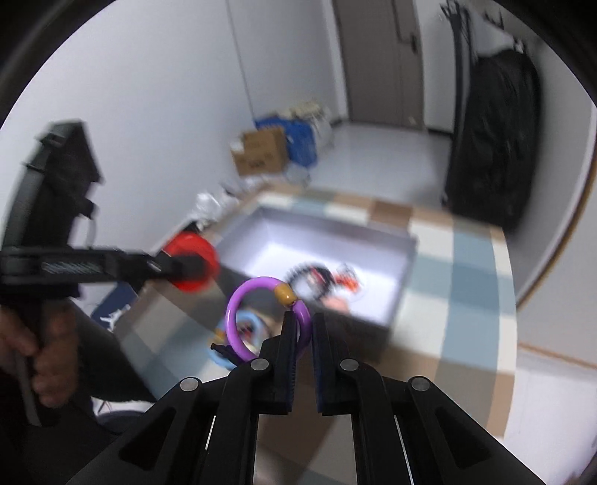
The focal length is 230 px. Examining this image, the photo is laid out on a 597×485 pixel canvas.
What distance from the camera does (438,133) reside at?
181.9 cm

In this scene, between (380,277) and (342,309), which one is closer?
(342,309)

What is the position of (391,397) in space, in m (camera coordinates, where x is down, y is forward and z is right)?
(0.046, 0.062, 0.029)

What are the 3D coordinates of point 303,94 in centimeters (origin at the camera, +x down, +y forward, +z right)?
(-135.6, 154.8, -0.9)

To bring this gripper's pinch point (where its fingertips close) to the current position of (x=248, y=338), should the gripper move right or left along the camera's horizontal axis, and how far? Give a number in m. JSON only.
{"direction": "left", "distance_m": 0.051}

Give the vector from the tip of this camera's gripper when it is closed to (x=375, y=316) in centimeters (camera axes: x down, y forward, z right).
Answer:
(1.7, 7.7, 6.6)

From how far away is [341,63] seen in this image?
67.70 inches

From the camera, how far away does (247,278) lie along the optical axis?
18.3 centimetres

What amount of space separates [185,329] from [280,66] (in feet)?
5.75

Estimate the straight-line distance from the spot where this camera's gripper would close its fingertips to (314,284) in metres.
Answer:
0.11

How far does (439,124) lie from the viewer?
1733mm

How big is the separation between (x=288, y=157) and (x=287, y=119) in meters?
0.26

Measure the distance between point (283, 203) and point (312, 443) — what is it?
1.099 ft

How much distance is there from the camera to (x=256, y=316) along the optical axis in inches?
8.29

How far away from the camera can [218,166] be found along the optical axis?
3.688ft

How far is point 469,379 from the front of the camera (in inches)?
5.53

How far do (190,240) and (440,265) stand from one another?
0.26 m

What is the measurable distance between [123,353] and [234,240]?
206 millimetres

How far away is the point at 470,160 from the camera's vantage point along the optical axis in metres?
0.35

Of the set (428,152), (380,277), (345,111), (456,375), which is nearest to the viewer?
(456,375)

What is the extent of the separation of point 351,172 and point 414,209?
3.701 ft

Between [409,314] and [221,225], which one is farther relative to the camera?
[221,225]

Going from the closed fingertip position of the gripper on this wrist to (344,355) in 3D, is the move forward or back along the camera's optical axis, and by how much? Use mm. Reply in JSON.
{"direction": "back", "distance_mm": 44}

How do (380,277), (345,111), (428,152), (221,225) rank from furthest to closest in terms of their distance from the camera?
1. (345,111)
2. (428,152)
3. (221,225)
4. (380,277)

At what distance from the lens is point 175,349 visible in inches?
8.10

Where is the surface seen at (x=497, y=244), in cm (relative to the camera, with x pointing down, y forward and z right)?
(-2.0, 23.7, 26.9)

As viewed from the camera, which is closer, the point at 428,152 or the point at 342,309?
the point at 342,309
